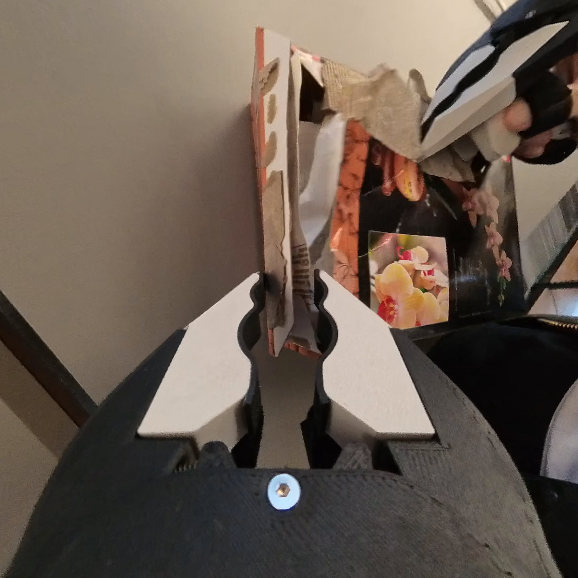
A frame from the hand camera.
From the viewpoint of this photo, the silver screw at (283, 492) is 2.0 inches away.
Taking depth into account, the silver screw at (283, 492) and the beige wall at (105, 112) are 8.8 inches apart.
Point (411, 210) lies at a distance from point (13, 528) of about 12.6 inches.
